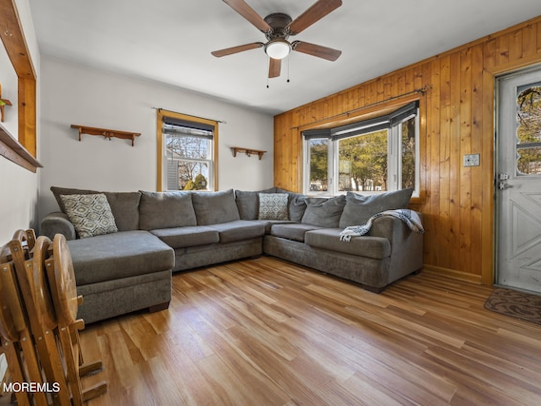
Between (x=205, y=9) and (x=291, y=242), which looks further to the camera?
(x=291, y=242)

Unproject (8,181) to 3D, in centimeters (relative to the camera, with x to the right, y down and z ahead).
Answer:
(-151, -13, 143)

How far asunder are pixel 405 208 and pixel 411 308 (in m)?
1.22

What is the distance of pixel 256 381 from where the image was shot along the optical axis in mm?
1243

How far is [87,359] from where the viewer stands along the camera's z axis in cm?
140

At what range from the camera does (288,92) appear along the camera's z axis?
3940mm

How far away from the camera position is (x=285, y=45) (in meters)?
2.21

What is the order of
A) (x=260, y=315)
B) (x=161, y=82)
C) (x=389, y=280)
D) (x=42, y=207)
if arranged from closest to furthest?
(x=260, y=315)
(x=389, y=280)
(x=42, y=207)
(x=161, y=82)

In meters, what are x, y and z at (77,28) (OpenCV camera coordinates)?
(-1.84, -1.67, 2.37)

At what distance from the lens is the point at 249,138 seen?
15.6 feet

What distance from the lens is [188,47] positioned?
2673 millimetres

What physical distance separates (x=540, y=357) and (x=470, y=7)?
2631mm

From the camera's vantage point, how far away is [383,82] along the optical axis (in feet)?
11.1

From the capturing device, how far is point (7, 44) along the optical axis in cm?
183

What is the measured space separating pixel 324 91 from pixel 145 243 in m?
3.34

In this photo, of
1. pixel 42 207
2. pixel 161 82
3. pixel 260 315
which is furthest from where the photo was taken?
pixel 161 82

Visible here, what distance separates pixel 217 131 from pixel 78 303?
3.50 metres

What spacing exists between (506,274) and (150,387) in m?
3.27

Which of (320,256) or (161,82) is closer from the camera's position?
(320,256)

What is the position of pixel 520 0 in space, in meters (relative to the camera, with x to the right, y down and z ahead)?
(2.04, -1.65, 2.05)

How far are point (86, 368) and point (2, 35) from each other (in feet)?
7.52

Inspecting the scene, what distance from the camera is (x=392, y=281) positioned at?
2505 mm

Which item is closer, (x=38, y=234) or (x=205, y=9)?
(x=205, y=9)
